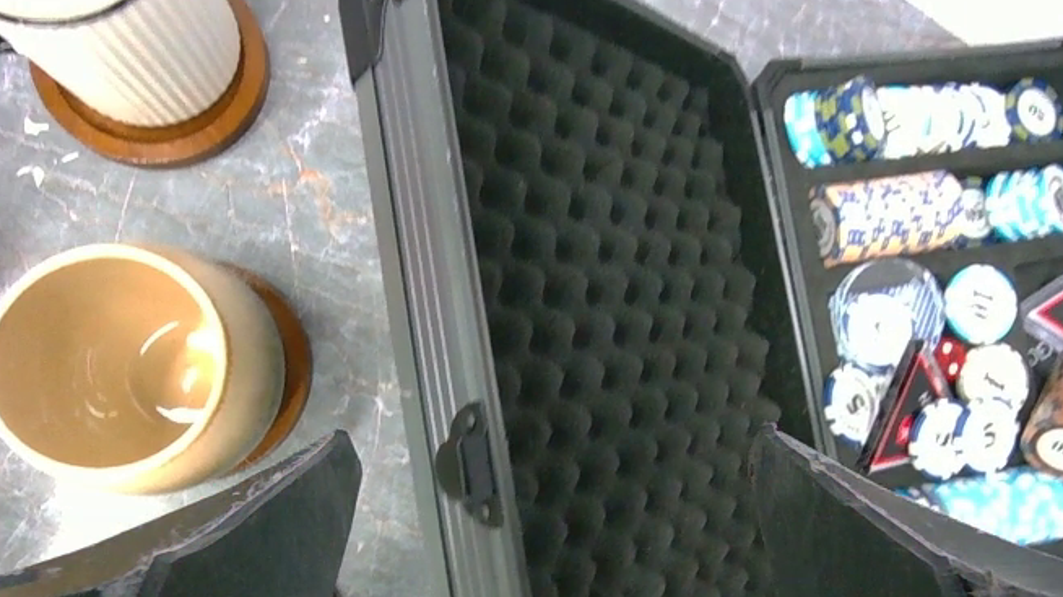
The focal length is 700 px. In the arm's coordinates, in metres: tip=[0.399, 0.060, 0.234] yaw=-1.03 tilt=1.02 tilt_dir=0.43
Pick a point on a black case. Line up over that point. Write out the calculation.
Black case: pixel (608, 285)
Spot straight below the gripper: (517, 448)
Offset right in the image ≈ 0.040 m
Offset up in the image ≈ 0.062 m
Image right, in the arm's axes = (cos(yaw), sin(yaw)) = (cos(-1.03), sin(-1.03)) = (0.515, -0.857)
Image up, in the arm's axes = (-sin(yaw), cos(yaw)) = (0.857, 0.515)
Move = offset right × image right + offset up × image up = 0.040 × (0.515, -0.857) + 0.062 × (0.857, 0.515) = (0.074, -0.002) m
Goal = tip + move = (0.399, 0.060) + (0.074, -0.002) = (0.473, 0.058) m
Length of the move = √(0.074² + (-0.002)²) = 0.074 m
Lined up before moving (within 0.02 m)? 0.074 ≥ 0.02, so no
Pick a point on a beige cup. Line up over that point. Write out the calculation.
Beige cup: pixel (121, 378)
Spot straight below the gripper: (517, 448)
Offset right in the image ≈ -0.164 m
Offset up in the image ≈ 0.031 m
Image right, in the arm's axes = (cos(yaw), sin(yaw)) = (cos(-1.03), sin(-1.03)) = (0.515, -0.857)
Image up, in the arm's axes = (-sin(yaw), cos(yaw)) = (0.857, 0.515)
Move = offset right × image right + offset up × image up = -0.164 × (0.515, -0.857) + 0.031 × (0.857, 0.515) = (-0.058, 0.157) m
Goal = tip + move = (0.399, 0.060) + (-0.058, 0.157) = (0.341, 0.217) m
Length of the move = √((-0.058)² + 0.157²) = 0.167 m
Lined up before moving (within 0.02 m)? 0.167 ≥ 0.02, so no
